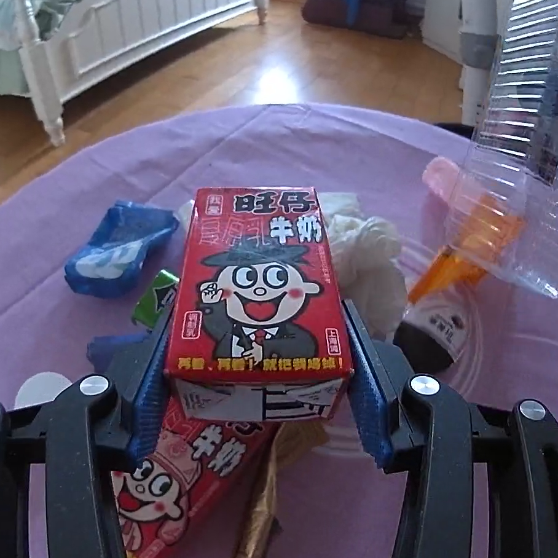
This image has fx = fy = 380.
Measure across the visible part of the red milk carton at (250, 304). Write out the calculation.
Actual span ≈ 4.5 cm
Edges: (176, 304), (340, 304)
Apparent span = 340 - 176 = 164 px
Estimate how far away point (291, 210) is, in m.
0.13
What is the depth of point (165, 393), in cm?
9.1
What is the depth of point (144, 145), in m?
0.30
